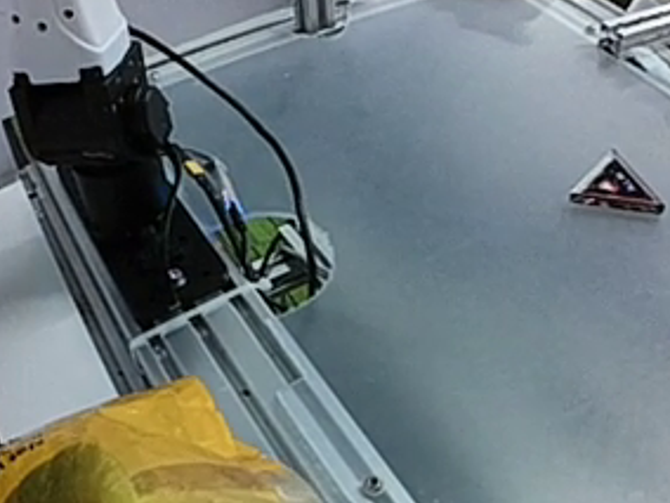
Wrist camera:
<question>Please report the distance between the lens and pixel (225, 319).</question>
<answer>513 millimetres</answer>
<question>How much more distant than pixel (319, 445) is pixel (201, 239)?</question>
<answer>115 millimetres</answer>
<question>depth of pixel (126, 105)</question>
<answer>467 millimetres</answer>
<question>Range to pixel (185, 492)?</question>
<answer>120 millimetres</answer>
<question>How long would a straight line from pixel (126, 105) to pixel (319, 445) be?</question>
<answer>230 millimetres</answer>
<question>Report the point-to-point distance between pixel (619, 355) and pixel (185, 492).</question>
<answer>413 millimetres</answer>
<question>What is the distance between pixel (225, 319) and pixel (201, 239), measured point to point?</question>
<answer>72 millimetres</answer>
